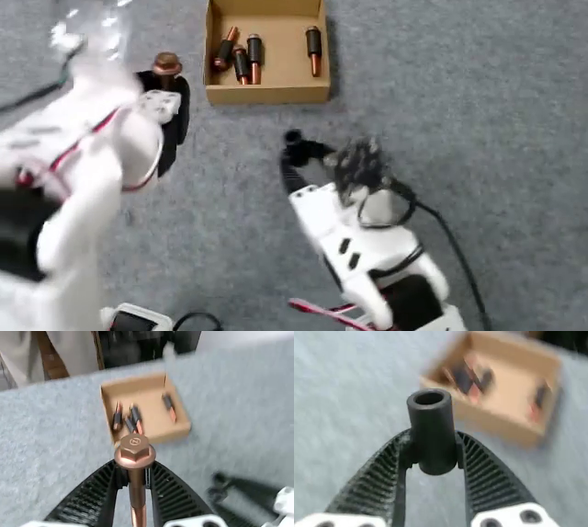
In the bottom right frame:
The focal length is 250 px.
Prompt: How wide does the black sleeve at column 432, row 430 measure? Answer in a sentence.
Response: The span of the black sleeve at column 432, row 430 from edge to edge is 2.1 centimeters.

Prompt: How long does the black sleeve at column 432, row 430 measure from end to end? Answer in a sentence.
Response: The physical length of the black sleeve at column 432, row 430 comes to roughly 4.3 centimeters.

